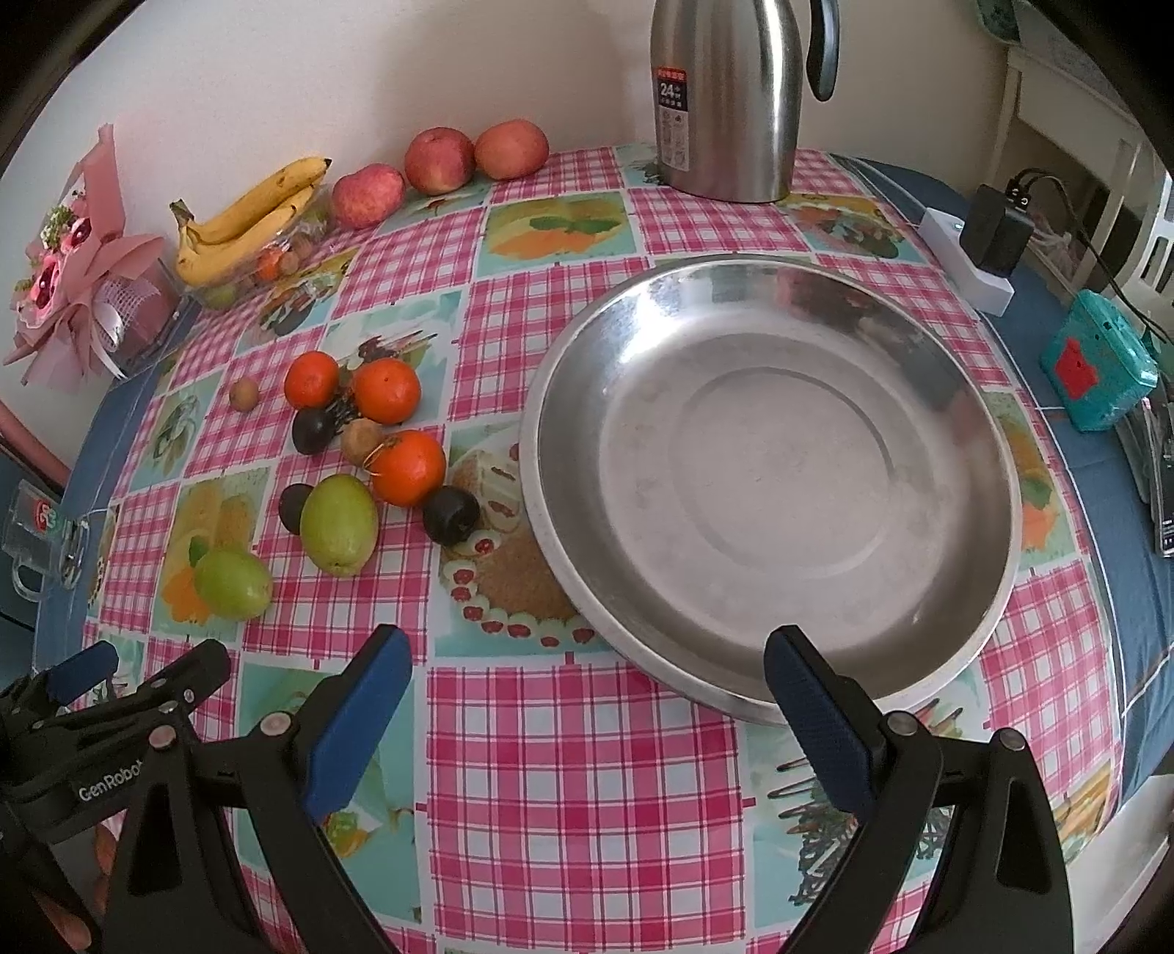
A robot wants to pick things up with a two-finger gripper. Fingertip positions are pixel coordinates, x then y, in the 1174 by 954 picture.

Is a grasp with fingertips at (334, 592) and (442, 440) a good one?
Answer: Yes

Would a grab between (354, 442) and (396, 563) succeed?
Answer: No

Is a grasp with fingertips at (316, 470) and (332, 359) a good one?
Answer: Yes

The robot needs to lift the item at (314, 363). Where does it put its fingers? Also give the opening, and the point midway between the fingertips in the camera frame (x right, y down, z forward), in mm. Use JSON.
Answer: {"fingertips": [[282, 419], [362, 387]], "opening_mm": 65, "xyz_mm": [-164, -62, 238]}

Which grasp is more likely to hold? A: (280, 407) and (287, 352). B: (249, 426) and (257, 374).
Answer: B

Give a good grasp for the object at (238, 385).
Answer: [[221, 431], [282, 371]]

